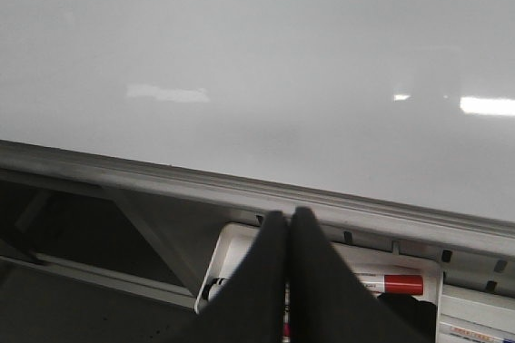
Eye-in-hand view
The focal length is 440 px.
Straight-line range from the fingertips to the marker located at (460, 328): 0.30 m.
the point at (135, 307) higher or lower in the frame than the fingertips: Lower.
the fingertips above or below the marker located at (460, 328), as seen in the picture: Above.
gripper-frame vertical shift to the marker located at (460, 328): Down by 0.21 m.
